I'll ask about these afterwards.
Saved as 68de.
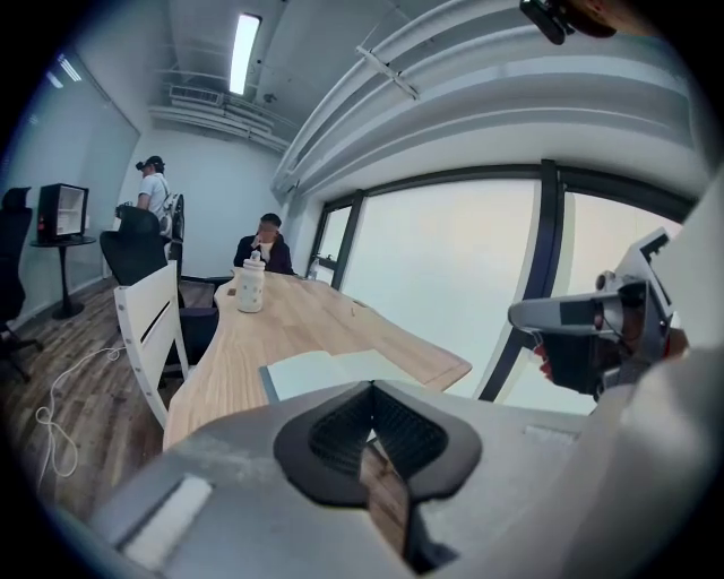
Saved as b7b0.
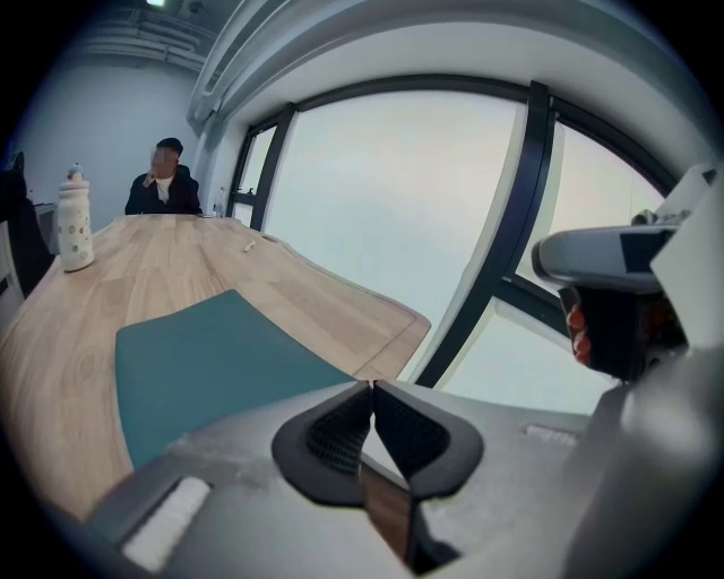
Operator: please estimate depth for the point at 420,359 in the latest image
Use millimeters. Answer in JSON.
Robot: {"estimate_mm": 702}
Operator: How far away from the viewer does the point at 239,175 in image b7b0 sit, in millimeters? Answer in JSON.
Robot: {"estimate_mm": 1420}
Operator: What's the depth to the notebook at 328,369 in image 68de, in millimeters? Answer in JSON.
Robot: {"estimate_mm": 323}
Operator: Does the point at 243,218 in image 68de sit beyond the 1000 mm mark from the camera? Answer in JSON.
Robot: {"estimate": true}
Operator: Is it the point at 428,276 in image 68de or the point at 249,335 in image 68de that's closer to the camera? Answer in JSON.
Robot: {"estimate": "point at 249,335 in image 68de"}
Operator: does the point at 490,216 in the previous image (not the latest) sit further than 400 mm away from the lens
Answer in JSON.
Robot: {"estimate": true}
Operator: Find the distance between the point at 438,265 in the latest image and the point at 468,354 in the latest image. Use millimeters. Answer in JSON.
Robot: {"estimate_mm": 393}
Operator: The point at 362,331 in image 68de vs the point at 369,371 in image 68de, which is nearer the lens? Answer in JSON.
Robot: {"estimate": "point at 369,371 in image 68de"}
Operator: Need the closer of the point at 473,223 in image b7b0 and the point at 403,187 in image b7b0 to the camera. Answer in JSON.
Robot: {"estimate": "point at 473,223 in image b7b0"}
